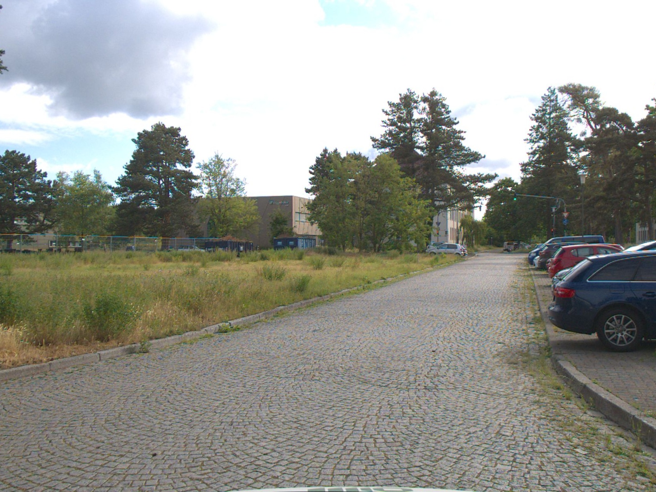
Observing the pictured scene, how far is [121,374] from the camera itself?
8080mm

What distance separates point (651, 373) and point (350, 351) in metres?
3.87

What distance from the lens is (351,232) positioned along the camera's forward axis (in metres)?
65.8

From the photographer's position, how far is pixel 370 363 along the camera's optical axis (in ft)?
28.0

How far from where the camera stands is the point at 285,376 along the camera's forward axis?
25.6 ft

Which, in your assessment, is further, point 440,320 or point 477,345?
point 440,320

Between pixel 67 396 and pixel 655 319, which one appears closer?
pixel 67 396

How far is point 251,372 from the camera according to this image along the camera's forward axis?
8.13 meters

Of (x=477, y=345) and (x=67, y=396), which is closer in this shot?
(x=67, y=396)

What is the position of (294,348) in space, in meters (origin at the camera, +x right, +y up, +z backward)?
(-0.51, -1.47, -10.00)

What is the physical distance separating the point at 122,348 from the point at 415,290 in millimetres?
13489

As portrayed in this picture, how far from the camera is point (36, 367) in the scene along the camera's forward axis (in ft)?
27.9

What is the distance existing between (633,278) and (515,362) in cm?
232

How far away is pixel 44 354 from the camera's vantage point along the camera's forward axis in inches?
356

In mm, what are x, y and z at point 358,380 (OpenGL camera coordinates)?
(344, -1475, -7617)

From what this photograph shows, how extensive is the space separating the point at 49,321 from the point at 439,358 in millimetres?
5742

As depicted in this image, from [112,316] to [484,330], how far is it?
6.52 metres

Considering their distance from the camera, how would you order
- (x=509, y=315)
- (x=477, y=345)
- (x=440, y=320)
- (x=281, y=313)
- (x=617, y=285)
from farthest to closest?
(x=281, y=313) > (x=509, y=315) > (x=440, y=320) > (x=477, y=345) > (x=617, y=285)

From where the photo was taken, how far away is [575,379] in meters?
7.72

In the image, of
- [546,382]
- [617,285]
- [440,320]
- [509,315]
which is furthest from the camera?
[509,315]

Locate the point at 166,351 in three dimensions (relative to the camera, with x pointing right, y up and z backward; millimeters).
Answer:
(-2464, -1543, -10118)

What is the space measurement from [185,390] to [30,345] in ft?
11.9

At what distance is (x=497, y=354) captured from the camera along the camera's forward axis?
9.66 metres
